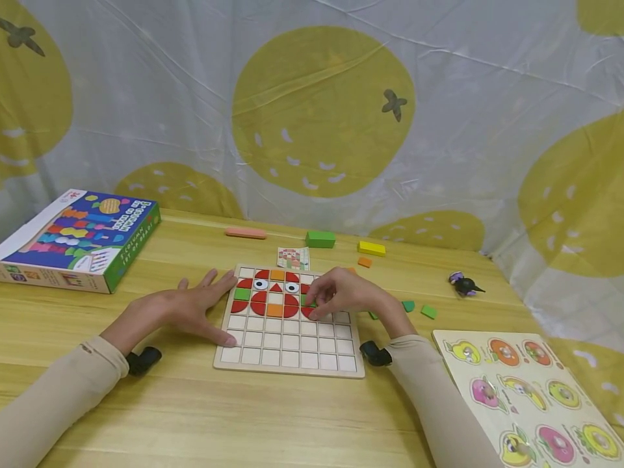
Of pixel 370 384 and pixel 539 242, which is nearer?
pixel 370 384

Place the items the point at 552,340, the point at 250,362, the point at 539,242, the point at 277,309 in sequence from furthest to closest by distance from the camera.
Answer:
the point at 539,242
the point at 552,340
the point at 277,309
the point at 250,362

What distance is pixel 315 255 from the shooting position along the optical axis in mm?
680

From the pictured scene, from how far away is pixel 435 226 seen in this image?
73.2 centimetres

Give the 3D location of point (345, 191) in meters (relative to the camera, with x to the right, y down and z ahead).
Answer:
(0.072, -0.103, 0.664)

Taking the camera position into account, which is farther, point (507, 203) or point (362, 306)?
point (507, 203)

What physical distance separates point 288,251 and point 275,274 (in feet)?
0.28

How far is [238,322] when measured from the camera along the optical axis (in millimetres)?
492

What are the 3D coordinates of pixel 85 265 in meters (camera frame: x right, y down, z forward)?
(-0.348, 0.054, 0.456)

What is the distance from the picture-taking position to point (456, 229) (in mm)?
742

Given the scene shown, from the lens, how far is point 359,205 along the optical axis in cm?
69.2

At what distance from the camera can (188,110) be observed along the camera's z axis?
52.7 cm

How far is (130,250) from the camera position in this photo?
0.53 m

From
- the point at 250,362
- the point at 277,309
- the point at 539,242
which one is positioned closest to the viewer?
the point at 250,362

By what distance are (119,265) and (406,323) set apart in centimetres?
46.2

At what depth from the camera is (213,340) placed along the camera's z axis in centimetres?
44.0

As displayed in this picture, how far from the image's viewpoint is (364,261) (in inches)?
27.13

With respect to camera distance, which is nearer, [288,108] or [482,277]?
[288,108]

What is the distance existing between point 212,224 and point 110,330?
0.35 meters

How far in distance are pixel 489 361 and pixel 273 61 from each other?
0.65 meters

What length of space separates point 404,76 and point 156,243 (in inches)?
22.04

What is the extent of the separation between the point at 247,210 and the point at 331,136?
0.862 ft

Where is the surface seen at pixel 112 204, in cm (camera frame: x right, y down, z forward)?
(-39.0, -6.4, 58.0)
